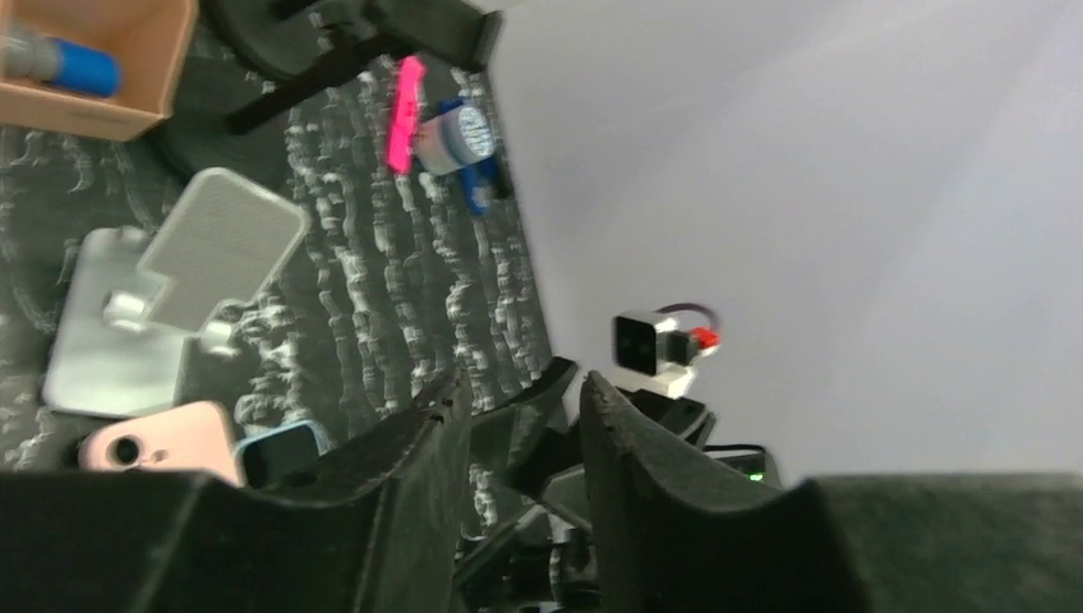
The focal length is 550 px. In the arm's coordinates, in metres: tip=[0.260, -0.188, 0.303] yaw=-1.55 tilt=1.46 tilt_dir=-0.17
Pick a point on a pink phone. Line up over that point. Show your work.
Pink phone: pixel (178, 439)
Where the gripper would land: (15, 474)
Gap right in the picture: about 0.061 m
Gap up in the picture: about 0.028 m
Picture right, in the arm's axes = (cos(yaw), sin(yaw)) = (cos(-1.55), sin(-1.55)) = (0.021, -1.000)
Picture up, in the arm's axes = (-sin(yaw), cos(yaw)) = (1.000, 0.021)
Move = gap right * picture right + gap up * picture up = 0.061 * (0.021, -1.000) + 0.028 * (1.000, 0.021) = (0.029, -0.060) m
New position = tip + move = (0.260, -0.188) + (0.029, -0.060) = (0.289, -0.248) m
Distance to move = sqrt(0.029^2 + (-0.060)^2) = 0.067 m
Lined up before the move (within 0.02 m)? 0.067 >= 0.02, so no
